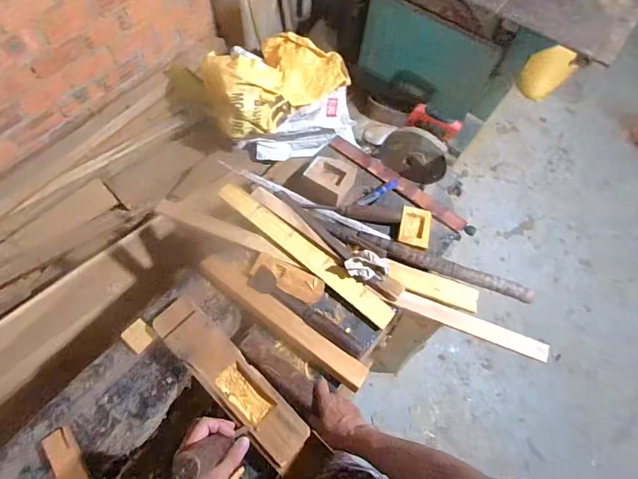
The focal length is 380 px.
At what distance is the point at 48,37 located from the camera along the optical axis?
1.179 meters

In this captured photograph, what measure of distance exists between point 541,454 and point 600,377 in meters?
0.368

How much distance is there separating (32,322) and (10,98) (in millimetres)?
744

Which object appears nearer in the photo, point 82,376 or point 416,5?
point 82,376

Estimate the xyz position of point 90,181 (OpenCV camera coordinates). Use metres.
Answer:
(-0.844, -0.213, 1.372)

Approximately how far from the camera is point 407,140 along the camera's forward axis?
1.385 meters

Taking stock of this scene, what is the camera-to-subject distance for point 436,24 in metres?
1.574

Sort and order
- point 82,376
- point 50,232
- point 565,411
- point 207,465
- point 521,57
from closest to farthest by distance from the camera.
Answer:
point 207,465
point 82,376
point 50,232
point 565,411
point 521,57

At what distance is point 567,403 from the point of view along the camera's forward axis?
57.26 inches

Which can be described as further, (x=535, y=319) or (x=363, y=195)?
(x=535, y=319)

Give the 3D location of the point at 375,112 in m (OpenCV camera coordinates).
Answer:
(0.284, -0.650, 1.981)

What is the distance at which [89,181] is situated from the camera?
1.368 m

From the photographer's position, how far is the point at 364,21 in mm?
1732

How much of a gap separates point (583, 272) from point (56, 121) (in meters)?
2.158

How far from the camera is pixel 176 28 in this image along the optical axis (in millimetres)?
1516

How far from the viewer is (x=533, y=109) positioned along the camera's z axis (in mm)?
2052

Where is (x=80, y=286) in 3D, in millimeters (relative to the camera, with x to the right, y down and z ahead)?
(-686, 136, 1069)

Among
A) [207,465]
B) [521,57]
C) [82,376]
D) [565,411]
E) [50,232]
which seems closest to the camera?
[207,465]

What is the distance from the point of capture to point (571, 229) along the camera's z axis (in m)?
1.731

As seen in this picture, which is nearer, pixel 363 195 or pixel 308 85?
pixel 363 195

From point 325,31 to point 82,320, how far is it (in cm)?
186.5

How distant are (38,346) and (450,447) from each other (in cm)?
135.5

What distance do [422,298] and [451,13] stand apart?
1.245 metres
